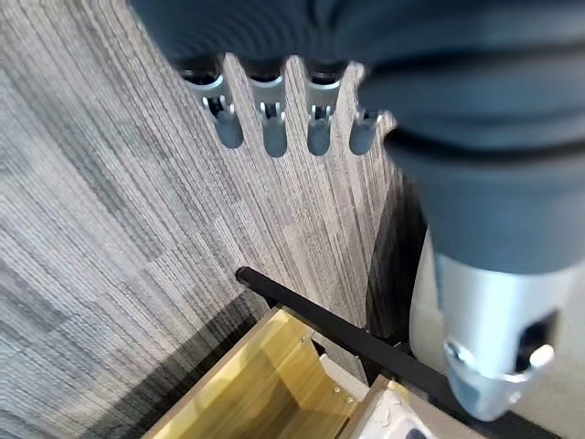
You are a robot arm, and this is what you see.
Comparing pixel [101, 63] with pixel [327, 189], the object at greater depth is pixel [327, 189].
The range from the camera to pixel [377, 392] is 29.2 centimetres.
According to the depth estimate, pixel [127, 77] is 34.0 centimetres from the camera.
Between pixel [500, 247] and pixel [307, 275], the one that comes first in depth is pixel [500, 247].
